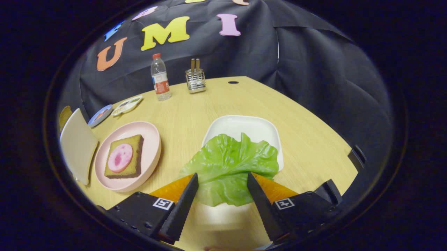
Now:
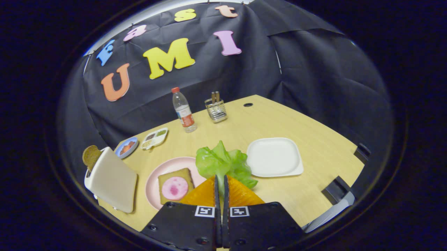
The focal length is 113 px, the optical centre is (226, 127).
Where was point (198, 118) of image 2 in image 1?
[177, 89]
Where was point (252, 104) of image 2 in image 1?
[238, 82]
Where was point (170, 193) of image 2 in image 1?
[113, 163]
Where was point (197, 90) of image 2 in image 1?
[184, 63]
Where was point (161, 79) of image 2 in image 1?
[151, 51]
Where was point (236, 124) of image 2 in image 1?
[212, 98]
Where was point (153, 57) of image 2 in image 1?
[150, 31]
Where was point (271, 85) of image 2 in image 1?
[264, 72]
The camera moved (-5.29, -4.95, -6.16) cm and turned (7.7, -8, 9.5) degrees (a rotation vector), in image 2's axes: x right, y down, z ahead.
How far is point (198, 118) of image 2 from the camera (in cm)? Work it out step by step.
Same point in image 1: (177, 89)
Lens distortion: too large to triangulate
Depth by eye ≈ 64.2 cm
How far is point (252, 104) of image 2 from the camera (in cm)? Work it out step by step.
Same point in image 1: (238, 82)
Lens distortion: too large to triangulate
Depth by eye ≈ 65.0 cm
